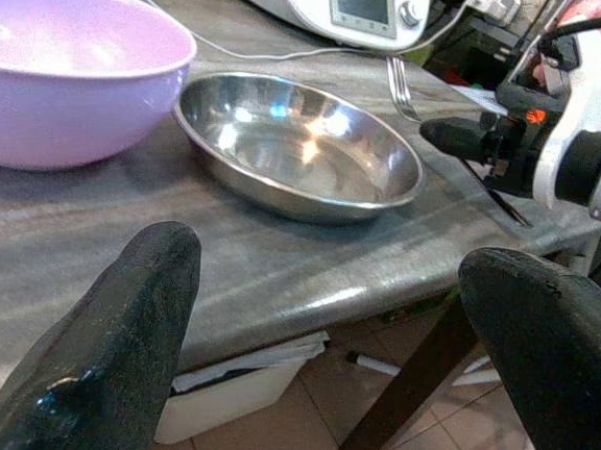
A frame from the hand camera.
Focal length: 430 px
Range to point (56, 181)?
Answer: About 0.207 m from the camera.
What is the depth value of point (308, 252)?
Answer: Estimated at 0.227 m.
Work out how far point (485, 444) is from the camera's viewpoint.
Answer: About 1.024 m from the camera.
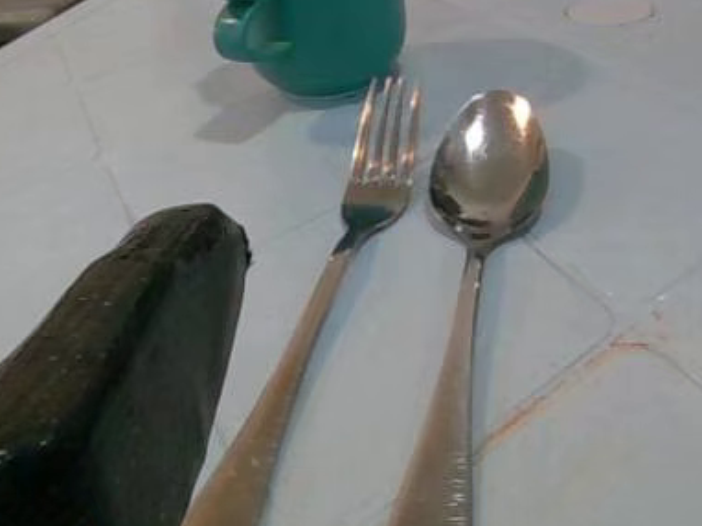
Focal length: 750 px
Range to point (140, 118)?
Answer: About 0.355 m from the camera.
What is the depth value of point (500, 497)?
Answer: Estimated at 0.164 m.
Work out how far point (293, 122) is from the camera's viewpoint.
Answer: About 0.329 m from the camera.
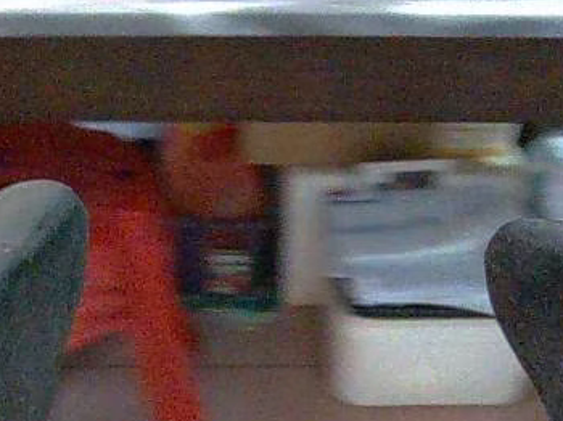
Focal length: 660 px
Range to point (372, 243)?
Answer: About 0.936 m from the camera.
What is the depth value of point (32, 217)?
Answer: Estimated at 0.083 m.
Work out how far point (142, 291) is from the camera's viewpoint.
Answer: About 0.672 m from the camera.
